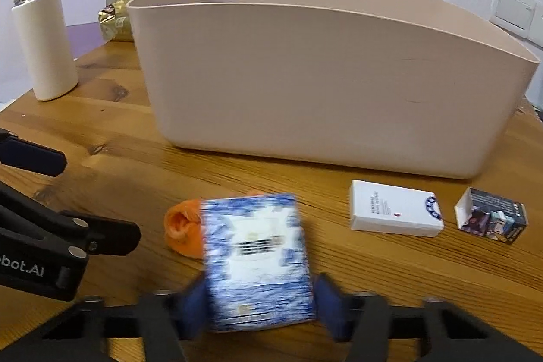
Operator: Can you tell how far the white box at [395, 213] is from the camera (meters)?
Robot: 0.179 m
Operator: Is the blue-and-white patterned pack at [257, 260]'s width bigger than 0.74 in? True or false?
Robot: true
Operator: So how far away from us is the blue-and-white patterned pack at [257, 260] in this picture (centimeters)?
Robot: 12.8 cm
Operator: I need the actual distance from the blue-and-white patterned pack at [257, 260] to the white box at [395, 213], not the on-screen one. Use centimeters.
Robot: 9.5 cm
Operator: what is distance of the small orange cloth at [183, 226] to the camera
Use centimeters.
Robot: 16.3 cm
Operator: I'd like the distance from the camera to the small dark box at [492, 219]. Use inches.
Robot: 6.7 in
